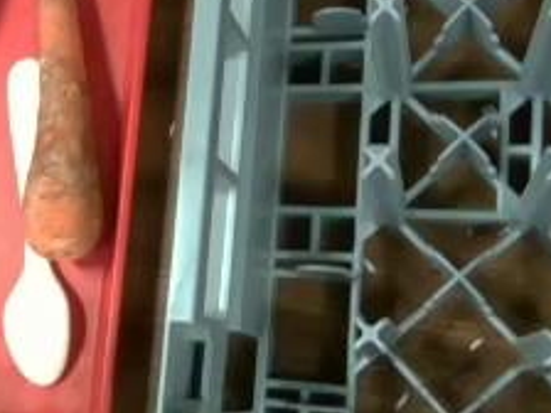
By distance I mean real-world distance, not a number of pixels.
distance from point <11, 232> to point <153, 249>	7.5 centimeters
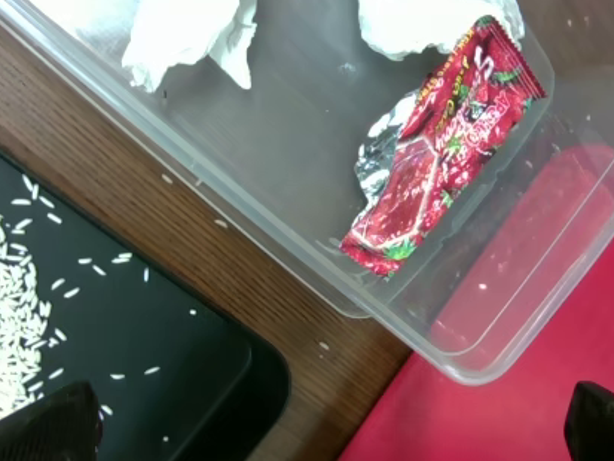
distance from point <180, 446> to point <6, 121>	17.1 centimeters
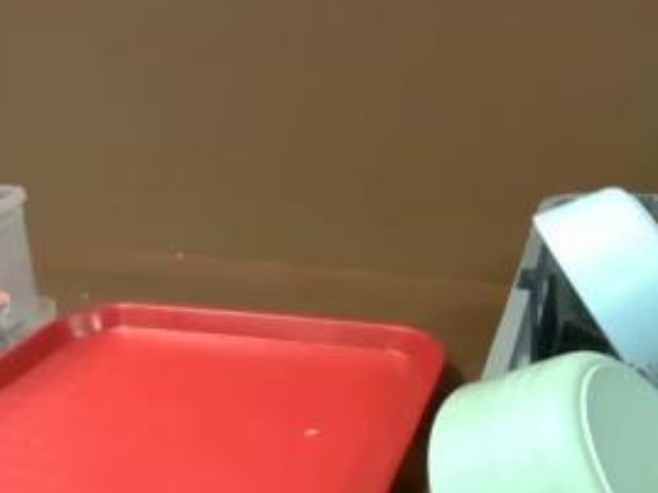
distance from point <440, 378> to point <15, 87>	50.8 centimeters
